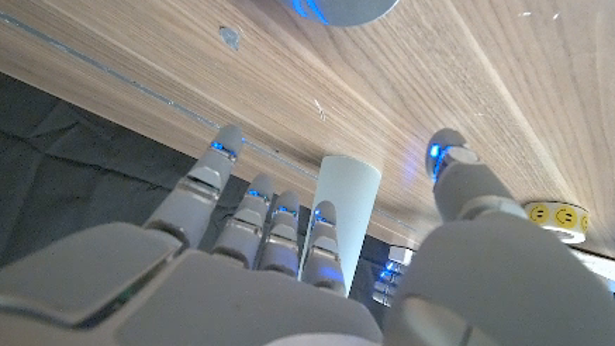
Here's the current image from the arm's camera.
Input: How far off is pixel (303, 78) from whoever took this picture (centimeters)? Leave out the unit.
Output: 27.4
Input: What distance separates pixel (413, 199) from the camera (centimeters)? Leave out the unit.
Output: 49.2
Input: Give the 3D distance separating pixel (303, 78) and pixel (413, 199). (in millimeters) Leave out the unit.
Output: 302
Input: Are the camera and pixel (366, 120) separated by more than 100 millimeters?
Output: yes
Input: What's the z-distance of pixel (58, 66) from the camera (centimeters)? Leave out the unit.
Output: 44.4
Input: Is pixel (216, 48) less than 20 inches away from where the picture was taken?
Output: yes
